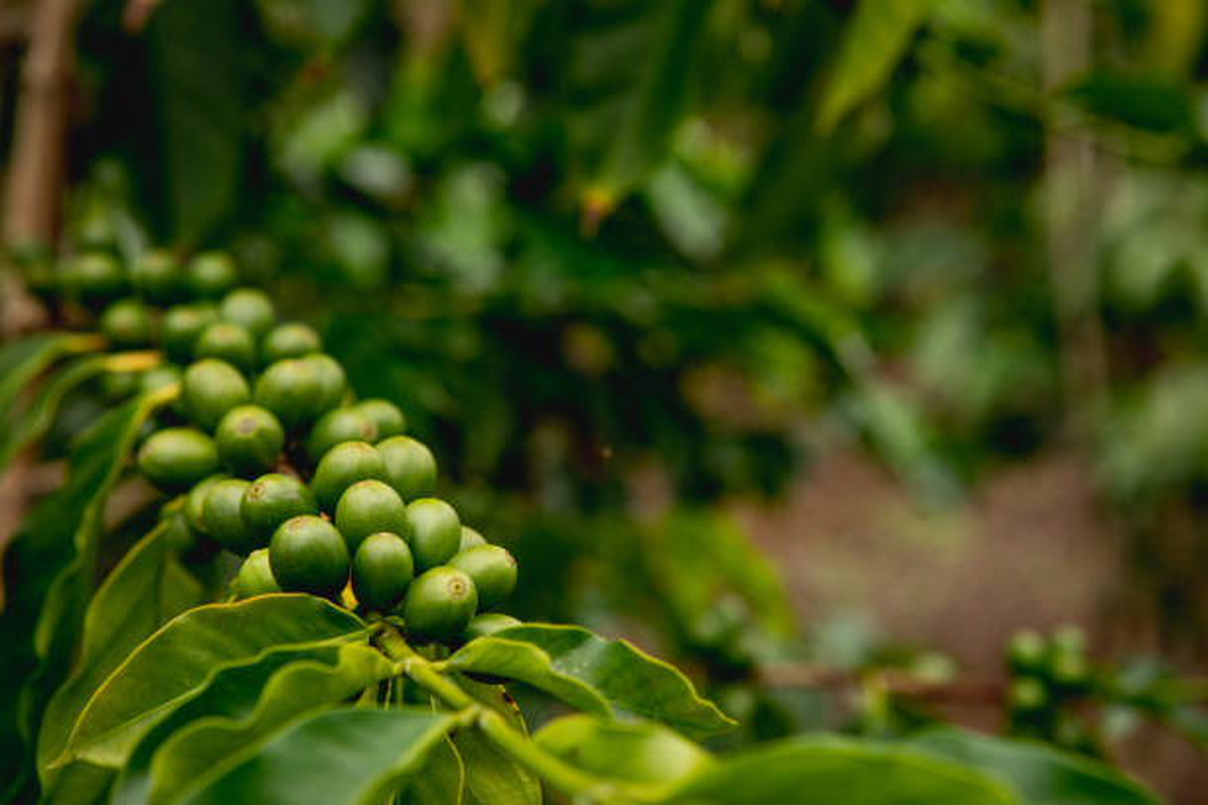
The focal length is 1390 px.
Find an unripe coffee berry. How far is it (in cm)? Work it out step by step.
Position in the image: (308, 557)
Edge pixels: (277, 527), (342, 588)
Size in pixels = sqrt((342 - 277)**2 + (588 - 527)**2) = 89 px
True size ~ 1.5 cm
Depth = focal length * true size / size in pixels = 1390 * 1.5 / 89 = 23.4 cm
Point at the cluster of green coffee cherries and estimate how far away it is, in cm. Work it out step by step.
Position in the image: (289, 456)
Edge pixels: (83, 255), (482, 634)
Size in pixels = sqrt((482 - 83)**2 + (634 - 255)**2) = 550 px
True size ~ 10.3 cm
Depth = focal length * true size / size in pixels = 1390 * 10.3 / 550 = 26.0 cm
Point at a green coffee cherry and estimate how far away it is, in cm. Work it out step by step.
Position in the image: (178, 458)
Edge pixels: (139, 462), (216, 452)
Size in pixels = sqrt((216 - 139)**2 + (462 - 452)**2) = 78 px
True size ~ 1.5 cm
Depth = focal length * true size / size in pixels = 1390 * 1.5 / 78 = 26.7 cm
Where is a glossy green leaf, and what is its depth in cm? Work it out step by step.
Position in the image: (196, 665)
Edge pixels: (62, 756), (318, 598)
Size in pixels = sqrt((318 - 62)**2 + (756 - 598)**2) = 301 px
True size ~ 4.7 cm
Depth = focal length * true size / size in pixels = 1390 * 4.7 / 301 = 21.7 cm
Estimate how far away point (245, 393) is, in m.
0.28
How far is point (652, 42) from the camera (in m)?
0.36
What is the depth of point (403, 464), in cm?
25.2
